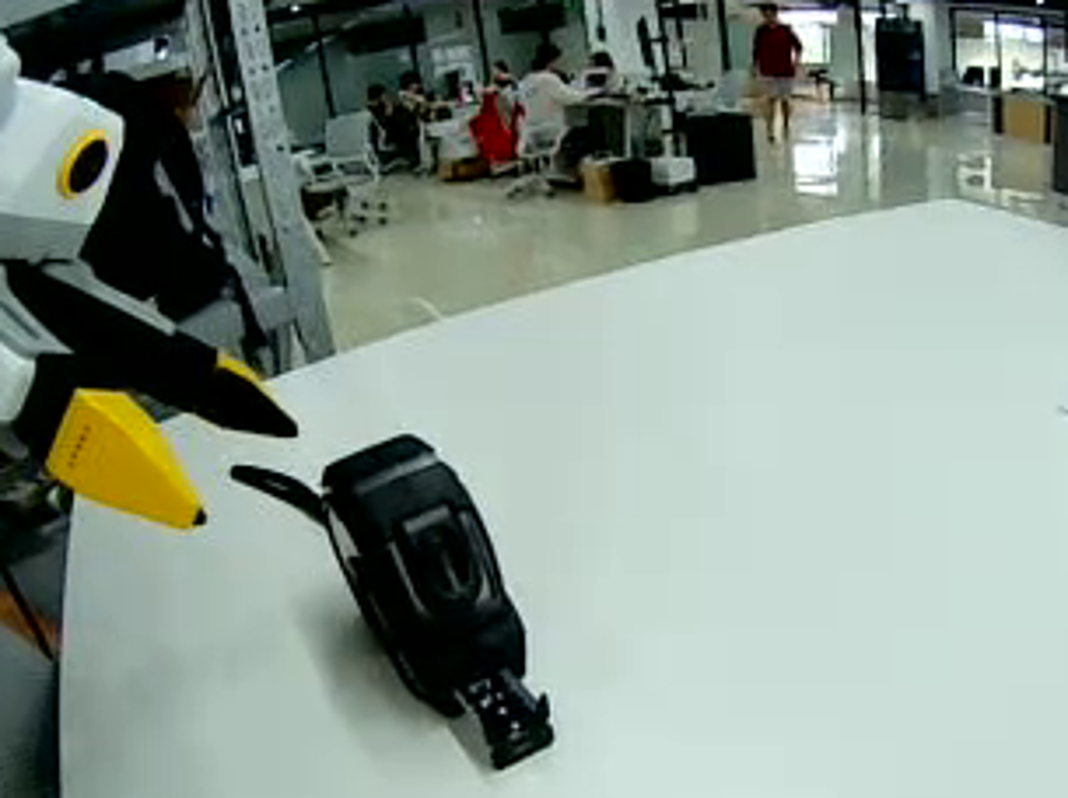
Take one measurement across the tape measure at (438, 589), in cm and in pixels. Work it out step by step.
Physical span ≈ 11.8 cm
Opposite edges: (334, 463), (553, 727)
Apparent span = √((553 - 334)² + (727 - 463)²) = 343 px
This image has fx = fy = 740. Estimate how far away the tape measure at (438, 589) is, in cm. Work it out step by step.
Depth = focal length × physical span / apparent span = 740 × 11.8 / 343 = 25.5 cm
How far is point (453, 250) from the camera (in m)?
3.833
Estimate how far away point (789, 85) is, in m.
4.989
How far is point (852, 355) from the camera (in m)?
0.470
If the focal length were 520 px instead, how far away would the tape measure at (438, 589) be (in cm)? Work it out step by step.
Depth = focal length × physical span / apparent span = 520 × 11.8 / 343 = 17.9 cm
